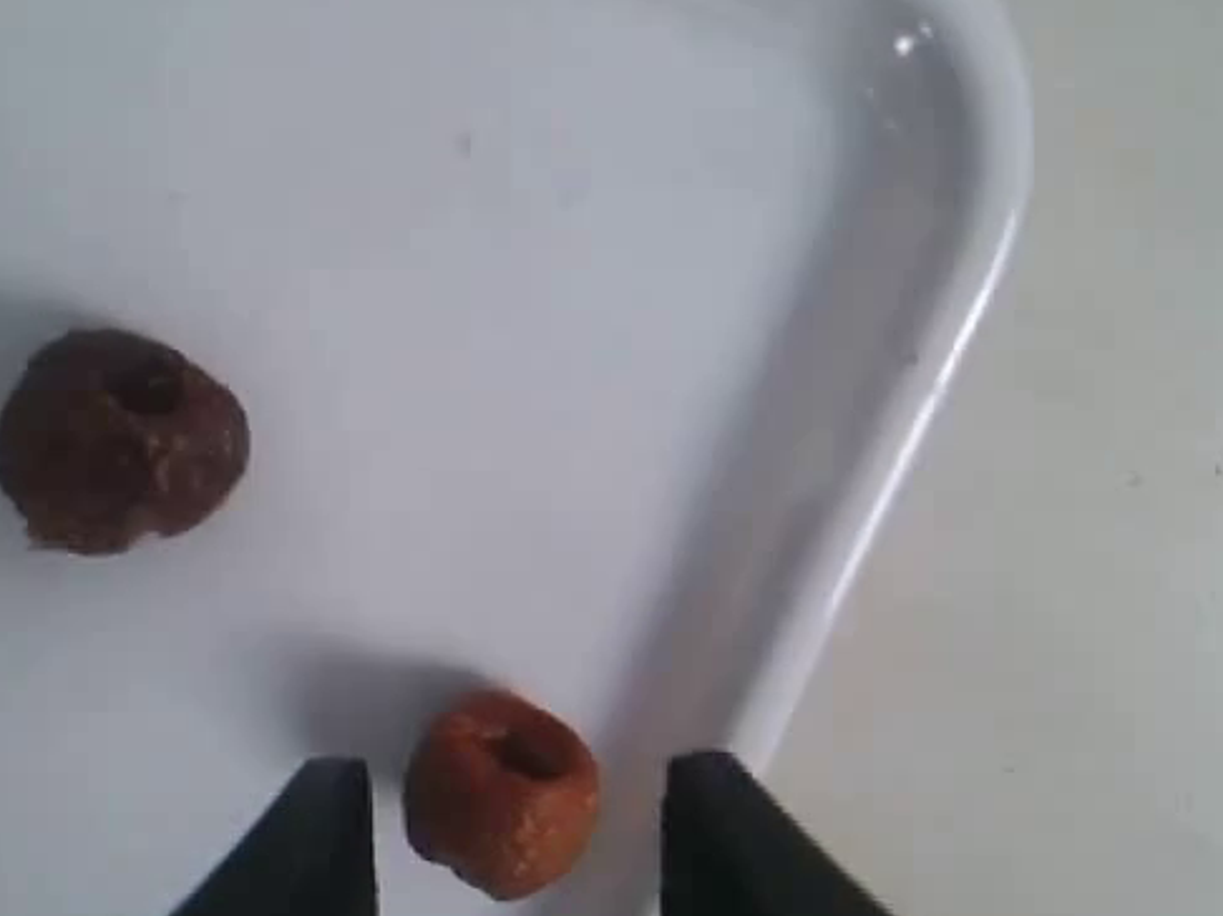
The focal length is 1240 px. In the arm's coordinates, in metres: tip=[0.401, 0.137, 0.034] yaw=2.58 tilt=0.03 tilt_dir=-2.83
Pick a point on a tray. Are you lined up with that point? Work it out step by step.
Tray: pixel (461, 177)
Going straight down, the gripper lands at: (507, 626)
Offset right in the picture ≈ -0.007 m
Offset up in the picture ≈ 0.058 m
Picture right, in the arm's axes = (cos(yaw), sin(yaw)) = (cos(2.58), sin(2.58)) = (-0.846, 0.533)
Picture up, in the arm's axes = (-sin(yaw), cos(yaw)) = (-0.533, -0.846)
Move = offset right × picture right + offset up × picture up = -0.007 × (-0.846, 0.533) + 0.058 × (-0.533, -0.846) = (-0.025, -0.053) m
Goal = tip + move = (0.401, 0.137) + (-0.025, -0.053) = (0.376, 0.084) m
Length of the move = √((-0.025)² + (-0.053)²) = 0.059 m
Lined up (within 0.02 m)? 0.059 ≥ 0.02, so no
